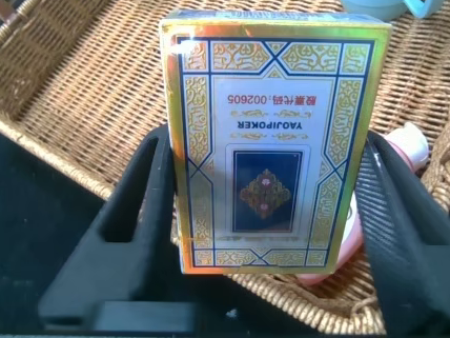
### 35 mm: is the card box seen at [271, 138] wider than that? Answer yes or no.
Yes

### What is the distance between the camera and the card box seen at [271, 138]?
About 11.5 cm

